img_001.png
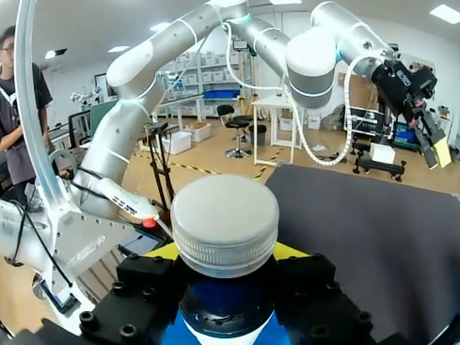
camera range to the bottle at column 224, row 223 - 0.07 m
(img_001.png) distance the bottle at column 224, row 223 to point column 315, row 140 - 3.28 m
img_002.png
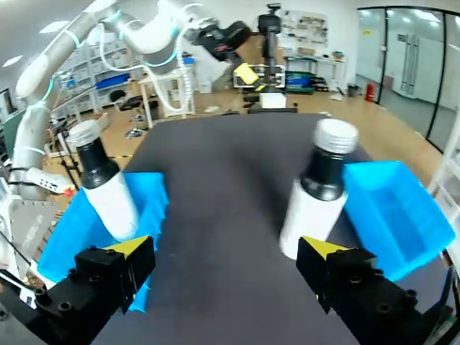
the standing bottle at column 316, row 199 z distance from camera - 0.19 m
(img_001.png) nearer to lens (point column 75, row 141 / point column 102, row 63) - point column 75, row 141
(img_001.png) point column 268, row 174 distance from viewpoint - 2.07 m
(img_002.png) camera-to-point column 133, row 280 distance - 0.08 m
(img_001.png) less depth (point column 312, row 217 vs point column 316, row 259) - point column 316, row 259
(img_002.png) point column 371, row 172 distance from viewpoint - 0.33 m
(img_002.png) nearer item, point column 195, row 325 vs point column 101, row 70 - point column 195, row 325
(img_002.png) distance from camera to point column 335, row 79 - 3.89 m
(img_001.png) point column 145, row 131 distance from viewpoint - 1.04 m
